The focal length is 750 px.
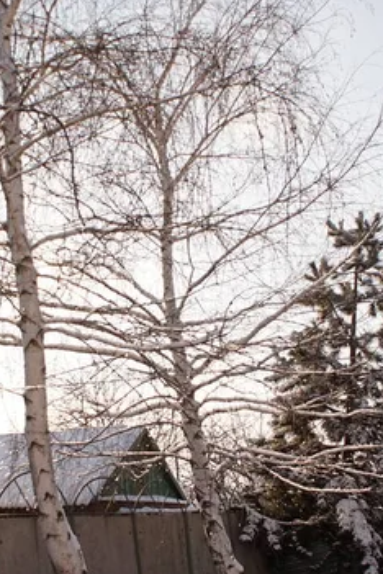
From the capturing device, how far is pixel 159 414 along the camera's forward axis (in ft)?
28.6

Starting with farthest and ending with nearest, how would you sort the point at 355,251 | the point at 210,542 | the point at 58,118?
1. the point at 210,542
2. the point at 355,251
3. the point at 58,118

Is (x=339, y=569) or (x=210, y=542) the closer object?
(x=210, y=542)

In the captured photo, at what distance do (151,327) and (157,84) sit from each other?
194 cm

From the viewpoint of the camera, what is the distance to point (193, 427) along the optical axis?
8.68m

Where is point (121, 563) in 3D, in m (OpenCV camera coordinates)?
(-0.89, 3.54, 9.36)

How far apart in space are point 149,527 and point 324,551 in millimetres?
4790

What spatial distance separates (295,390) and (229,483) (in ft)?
5.65

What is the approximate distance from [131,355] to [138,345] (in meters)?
0.46

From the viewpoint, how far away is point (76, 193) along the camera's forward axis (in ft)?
16.8

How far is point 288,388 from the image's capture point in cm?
1119

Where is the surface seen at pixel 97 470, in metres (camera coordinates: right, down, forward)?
(-1.14, 2.23, 8.95)

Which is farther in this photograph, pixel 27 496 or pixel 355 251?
pixel 27 496

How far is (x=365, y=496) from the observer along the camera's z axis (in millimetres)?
10789

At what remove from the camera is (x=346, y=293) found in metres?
11.4

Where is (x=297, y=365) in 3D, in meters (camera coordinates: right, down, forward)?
(1.44, 1.08, 10.20)

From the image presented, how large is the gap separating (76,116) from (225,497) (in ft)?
22.5

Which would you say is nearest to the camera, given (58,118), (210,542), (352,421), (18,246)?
(58,118)

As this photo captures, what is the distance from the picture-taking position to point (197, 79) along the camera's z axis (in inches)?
248

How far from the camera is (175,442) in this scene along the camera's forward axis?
9.17 m

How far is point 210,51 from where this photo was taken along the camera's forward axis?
5913 mm

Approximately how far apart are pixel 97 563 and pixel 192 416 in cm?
225

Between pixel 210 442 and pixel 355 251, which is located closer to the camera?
pixel 355 251
